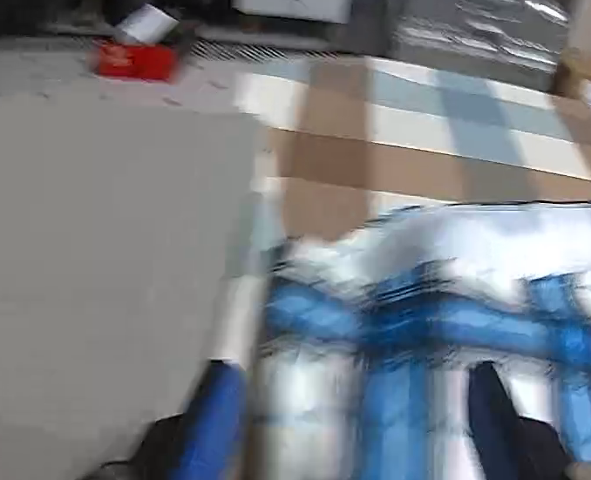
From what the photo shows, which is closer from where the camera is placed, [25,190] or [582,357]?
[582,357]

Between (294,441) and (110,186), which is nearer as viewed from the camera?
(294,441)

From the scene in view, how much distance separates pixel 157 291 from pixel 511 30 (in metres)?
1.329

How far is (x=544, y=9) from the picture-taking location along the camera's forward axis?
3.989 ft

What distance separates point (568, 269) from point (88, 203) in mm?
265

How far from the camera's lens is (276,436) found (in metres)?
0.182

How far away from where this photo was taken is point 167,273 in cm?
23.0

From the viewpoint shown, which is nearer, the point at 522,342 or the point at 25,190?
the point at 522,342

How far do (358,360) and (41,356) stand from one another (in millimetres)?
125

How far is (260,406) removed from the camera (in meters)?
0.193

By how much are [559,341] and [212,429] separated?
17.3 centimetres

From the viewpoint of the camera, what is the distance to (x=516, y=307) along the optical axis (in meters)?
0.221

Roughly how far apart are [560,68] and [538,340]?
4.722 ft

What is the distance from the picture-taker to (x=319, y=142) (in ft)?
1.263

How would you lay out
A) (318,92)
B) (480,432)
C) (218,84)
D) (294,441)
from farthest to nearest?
1. (218,84)
2. (318,92)
3. (294,441)
4. (480,432)

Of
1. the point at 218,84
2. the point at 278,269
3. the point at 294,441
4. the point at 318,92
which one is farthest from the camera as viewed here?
the point at 218,84

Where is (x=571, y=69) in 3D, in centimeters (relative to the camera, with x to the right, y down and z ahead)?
(76.9, -48.9, 133.9)

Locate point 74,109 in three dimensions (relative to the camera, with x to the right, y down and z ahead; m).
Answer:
(-0.141, -0.082, 0.316)

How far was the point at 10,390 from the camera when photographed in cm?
17.9

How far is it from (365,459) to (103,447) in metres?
0.091

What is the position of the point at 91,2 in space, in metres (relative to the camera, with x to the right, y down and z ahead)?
(-0.714, -0.804, 1.638)

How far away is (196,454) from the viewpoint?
0.090 metres

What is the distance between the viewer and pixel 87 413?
0.180 meters
